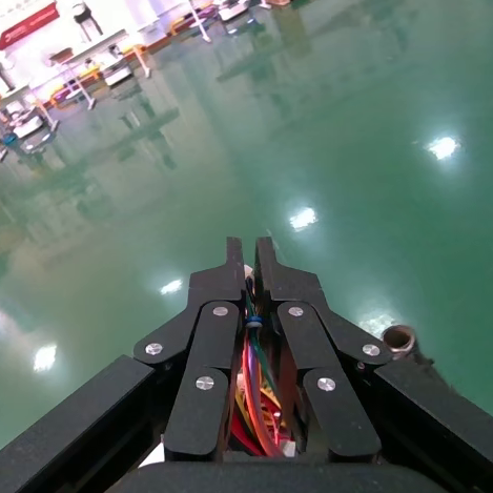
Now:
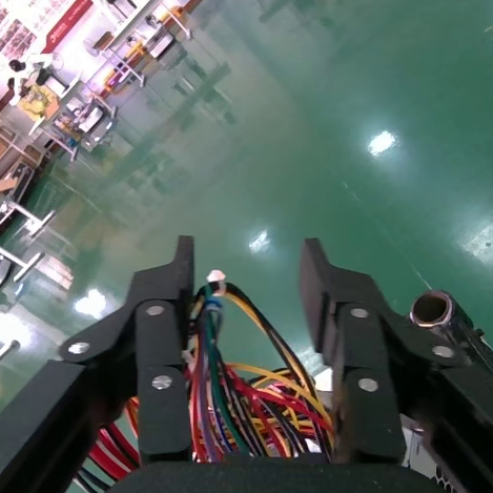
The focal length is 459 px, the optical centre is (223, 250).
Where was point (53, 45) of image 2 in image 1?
[6, 44]
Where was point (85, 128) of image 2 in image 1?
[20, 134]
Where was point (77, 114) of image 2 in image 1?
[15, 117]
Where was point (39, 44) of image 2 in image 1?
out of view
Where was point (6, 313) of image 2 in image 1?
out of view
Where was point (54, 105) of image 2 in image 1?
out of view
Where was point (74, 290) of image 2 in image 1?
out of view
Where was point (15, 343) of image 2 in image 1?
out of view
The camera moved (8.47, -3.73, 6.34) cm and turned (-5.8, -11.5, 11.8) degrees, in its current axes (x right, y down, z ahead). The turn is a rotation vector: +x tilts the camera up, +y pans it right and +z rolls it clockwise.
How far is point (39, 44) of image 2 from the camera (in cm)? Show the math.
Match in image 1: out of view, so can't triangulate
Estimated depth ≈ 530.5 cm
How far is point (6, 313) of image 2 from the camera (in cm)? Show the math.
Match in image 1: out of view, so can't triangulate
Estimated depth ≈ 384.2 cm
